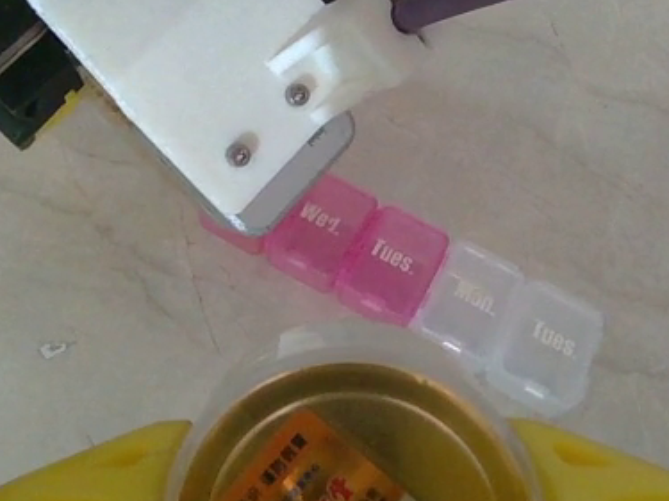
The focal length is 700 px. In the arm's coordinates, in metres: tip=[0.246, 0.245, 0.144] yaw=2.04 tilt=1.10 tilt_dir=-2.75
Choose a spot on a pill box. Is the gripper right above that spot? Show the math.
Pill box: at (393, 262)
Going straight down, the gripper lands at: (306, 466)
Offset right in the picture ≈ 0.048 m
Offset up in the picture ≈ 0.101 m
Picture right, in the arm's axes = (cos(yaw), sin(yaw)) = (cos(2.04), sin(2.04)) = (-0.452, 0.892)
Picture up, in the arm's axes = (-sin(yaw), cos(yaw)) = (-0.892, -0.452)
Move = offset right * picture right + offset up * picture up = 0.048 * (-0.452, 0.892) + 0.101 * (-0.892, -0.452) = (-0.112, -0.003) m
Goal = tip + move = (0.246, 0.245) + (-0.112, -0.003) = (0.134, 0.242) m
Distance to move = sqrt((-0.112)^2 + (-0.003)^2) = 0.112 m
Lined up (within 0.02 m)? 0.112 >= 0.02, so no
